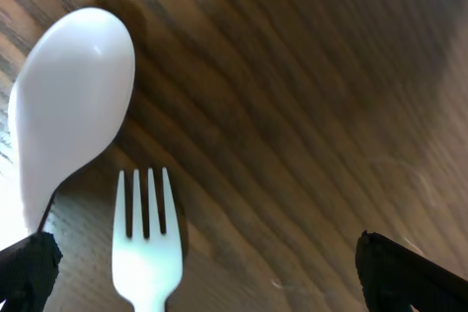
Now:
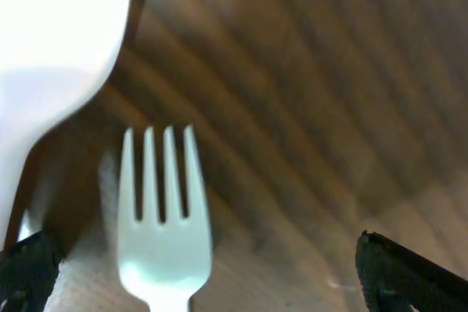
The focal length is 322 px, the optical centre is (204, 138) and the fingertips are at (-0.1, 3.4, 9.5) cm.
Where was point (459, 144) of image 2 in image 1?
[353, 173]
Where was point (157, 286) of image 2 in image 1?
[141, 289]
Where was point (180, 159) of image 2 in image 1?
[158, 191]
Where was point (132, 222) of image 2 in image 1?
[124, 239]
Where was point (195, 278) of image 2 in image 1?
[170, 282]
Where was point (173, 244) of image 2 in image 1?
[154, 255]
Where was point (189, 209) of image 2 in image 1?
[166, 228]
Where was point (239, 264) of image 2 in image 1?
[203, 270]
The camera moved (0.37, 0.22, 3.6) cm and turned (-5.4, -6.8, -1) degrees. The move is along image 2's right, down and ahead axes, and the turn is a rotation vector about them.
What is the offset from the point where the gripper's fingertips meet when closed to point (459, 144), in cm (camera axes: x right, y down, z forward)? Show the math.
Match in image 1: (353, 173)
Lens distortion: small
Corrected for the turn = (353, 173) rotated by (5.4, 6.8, 1) degrees = (401, 147)
Parallax in x = 401 - 459 = -58 px
Pixels from centre = 401 - 204 = 197 px
Depth = (focal length · move right - pixels from centre · move ahead) / parallax = (322 · 0.37 - 197 · 3.6) / (-58) = (119.14 - 709.2) / (-58) = -590.06 / (-58) = 10.2 cm
Right of the camera = (x - centre x) · depth / focal length = (459 - 204) · 10.2 / 322 = 8.1 cm
Down from the camera = (y - centre y) · depth / focal length = (144 - 138) · 10.2 / 322 = 0.2 cm
From the fingertips = (right, down, depth) - fingertips = (8.1, 0.2, 10.2) - (-0.1, 3.4, 9.5) = (8.2, -3.2, 0.7) cm
Between the fingers? no
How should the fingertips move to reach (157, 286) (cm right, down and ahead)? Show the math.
Match in image 1: (141, 289)
Lens distortion: small
Corrected for the turn = (141, 289) rotated by (5.4, 6.8, 1) degrees = (179, 251)
Parallax in y = 251 - 286 = -35 px
Pixels from centre = 251 - 138 = 113 px
Depth = (focal length · move down - pixels from centre · move ahead) / parallax = (322 · 0.22 - 113 · 3.6) / (-35) = (70.84 - 406.8) / (-35) = -335.96 / (-35) = 9.6 cm
Right of the camera = (x - centre x) · depth / focal length = (157 - 204) · 9.6 / 322 = -1.4 cm
Down from the camera = (y - centre y) · depth / focal length = (286 - 138) · 9.6 / 322 = 4.4 cm
From the fingertips = (right, down, depth) - fingertips = (-1.4, 4.4, 9.6) - (-0.1, 3.4, 9.5) = (-1.3, 1.0, 0.1) cm
Between the fingers? maybe
